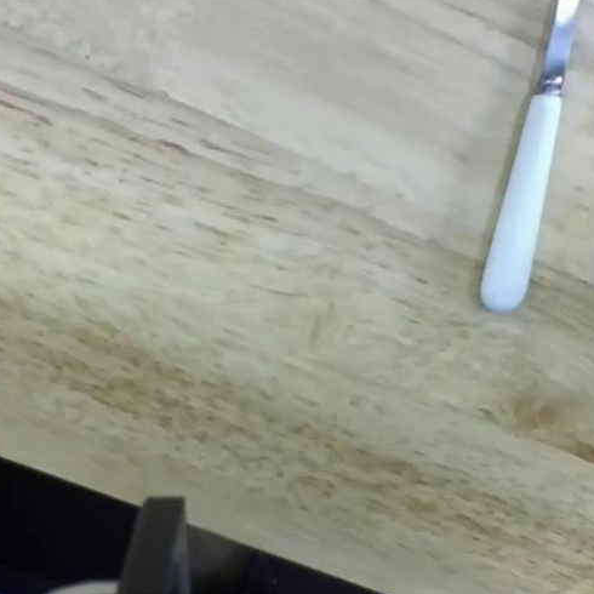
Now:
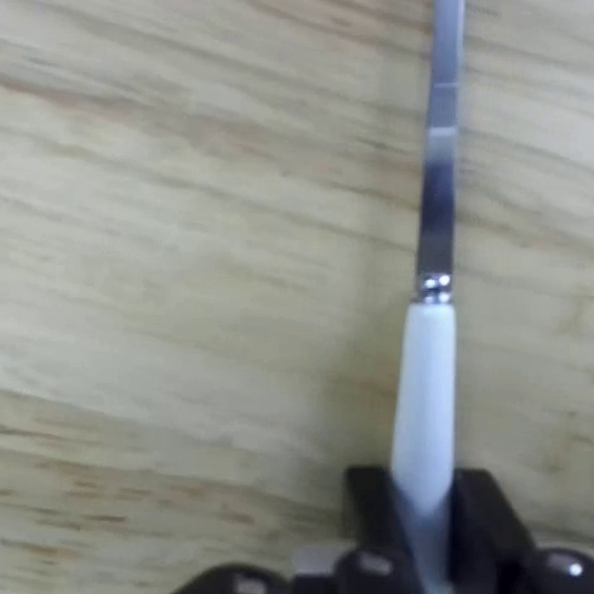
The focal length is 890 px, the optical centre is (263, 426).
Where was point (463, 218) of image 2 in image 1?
[531, 42]
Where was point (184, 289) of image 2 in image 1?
[344, 64]
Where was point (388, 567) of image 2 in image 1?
on the gripper
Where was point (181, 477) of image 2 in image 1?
[319, 195]
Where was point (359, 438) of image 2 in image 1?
[439, 185]
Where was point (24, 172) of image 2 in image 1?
out of view
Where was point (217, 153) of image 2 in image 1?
out of view
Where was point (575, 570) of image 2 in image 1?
on the gripper
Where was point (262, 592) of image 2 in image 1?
on the gripper
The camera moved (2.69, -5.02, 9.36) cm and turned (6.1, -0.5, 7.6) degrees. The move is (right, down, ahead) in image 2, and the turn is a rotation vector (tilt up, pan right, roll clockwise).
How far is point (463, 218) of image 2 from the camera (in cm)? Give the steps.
In image 1: (531, 42)
Lens distortion: small
With the camera's turn undone = (531, 42) rotated by (-6.1, 0.5, -7.6) degrees = (483, 118)
Shift in y = 118 - 218 = -100 px
Pixels from centre = 118 - 426 = -308 px
Depth = (focal length · move down - pixels from centre · move ahead) / shift = (890 · (-5.02) - (-308) · 9.36) / (-100) = (-4467.8 - (-2882.88)) / (-100) = -1584.92 / (-100) = 15.8 cm
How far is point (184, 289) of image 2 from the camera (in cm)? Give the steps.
In image 1: (344, 64)
Lens distortion: small
With the camera's turn undone = (344, 64) rotated by (-6.1, 0.5, -7.6) degrees = (308, 162)
Shift in y = 162 - 289 = -127 px
Pixels from centre = 162 - 426 = -264 px
Depth = (focal length · move down - pixels from centre · move ahead) / shift = (890 · (-5.02) - (-264) · 9.36) / (-127) = (-4467.8 - (-2471.04)) / (-127) = -1996.76 / (-127) = 15.7 cm
